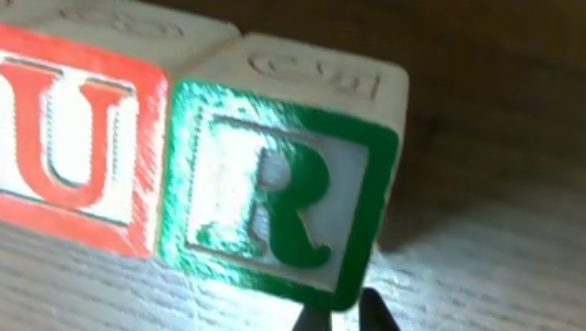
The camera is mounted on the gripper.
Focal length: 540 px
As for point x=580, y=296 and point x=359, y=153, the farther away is point x=580, y=296.
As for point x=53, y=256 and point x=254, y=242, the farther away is point x=53, y=256.
